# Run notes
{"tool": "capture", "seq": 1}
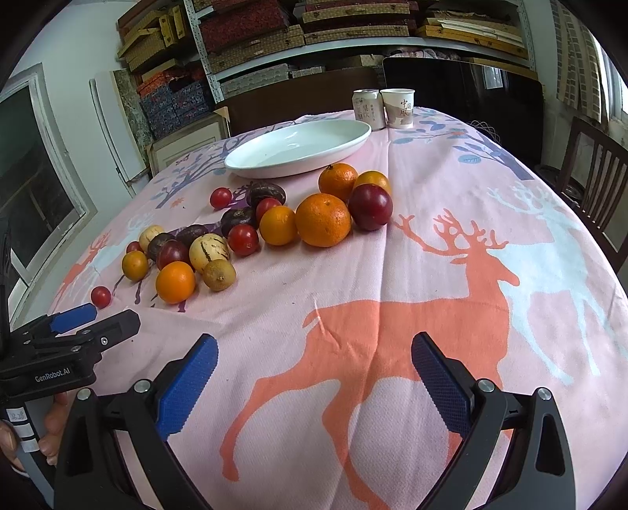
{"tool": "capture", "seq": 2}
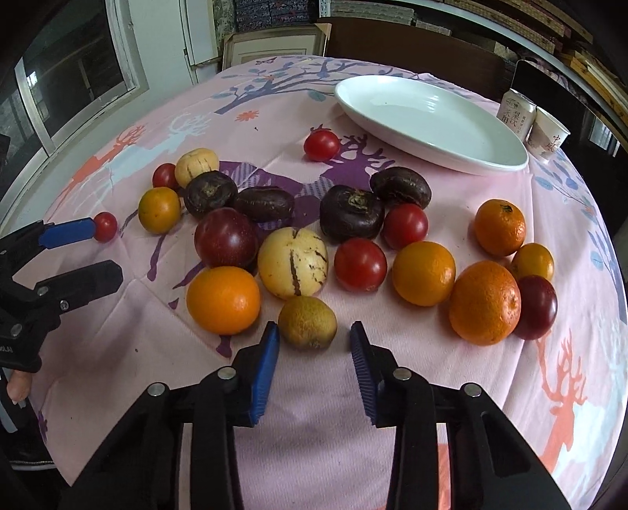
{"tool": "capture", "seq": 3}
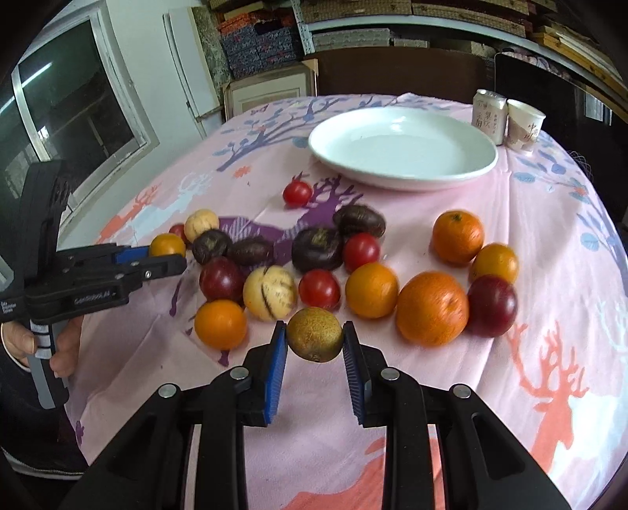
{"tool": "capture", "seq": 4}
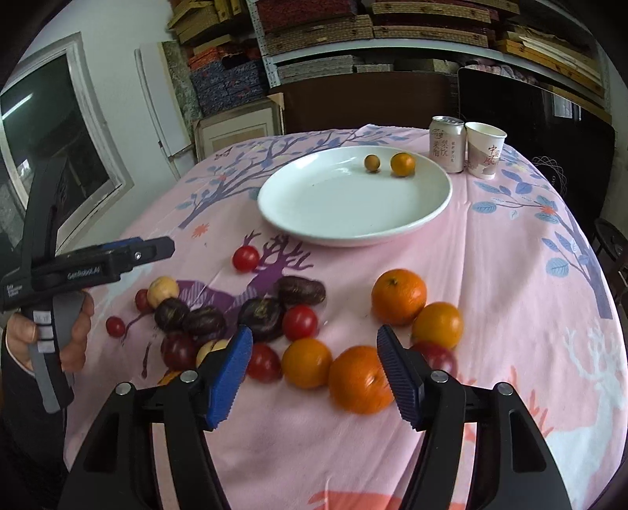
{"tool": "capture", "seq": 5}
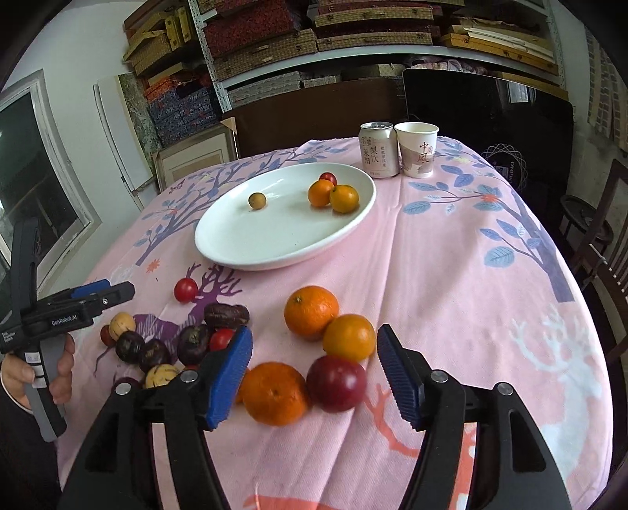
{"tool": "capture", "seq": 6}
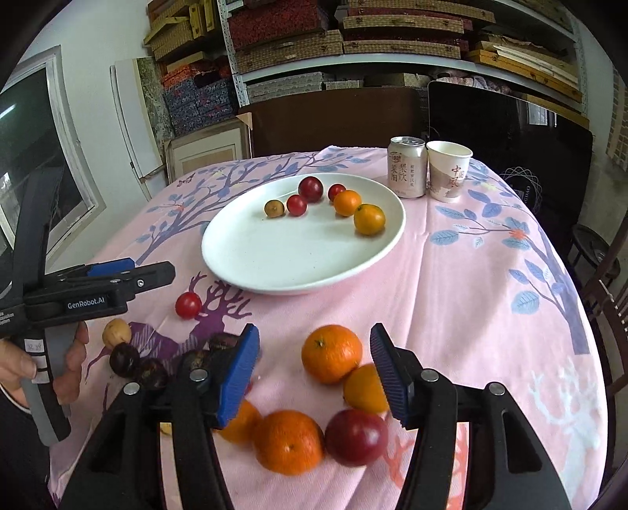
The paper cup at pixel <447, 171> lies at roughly 29 centimeters from the camera.
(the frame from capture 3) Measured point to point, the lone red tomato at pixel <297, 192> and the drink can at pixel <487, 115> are 34 centimeters apart.
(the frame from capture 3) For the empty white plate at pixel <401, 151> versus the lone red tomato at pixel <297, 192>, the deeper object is the empty white plate.
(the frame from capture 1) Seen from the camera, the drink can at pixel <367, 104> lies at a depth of 40 centimeters.
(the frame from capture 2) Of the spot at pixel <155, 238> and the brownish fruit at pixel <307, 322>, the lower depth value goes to the brownish fruit at pixel <307, 322>.
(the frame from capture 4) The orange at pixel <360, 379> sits 13 centimeters from the camera.
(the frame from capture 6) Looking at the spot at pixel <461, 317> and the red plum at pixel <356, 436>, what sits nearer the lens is the red plum at pixel <356, 436>.
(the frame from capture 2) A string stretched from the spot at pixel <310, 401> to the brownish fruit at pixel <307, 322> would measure 4 centimeters.
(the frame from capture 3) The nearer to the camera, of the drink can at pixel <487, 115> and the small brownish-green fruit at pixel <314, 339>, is the small brownish-green fruit.
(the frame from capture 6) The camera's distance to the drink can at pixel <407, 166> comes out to 31 centimeters.
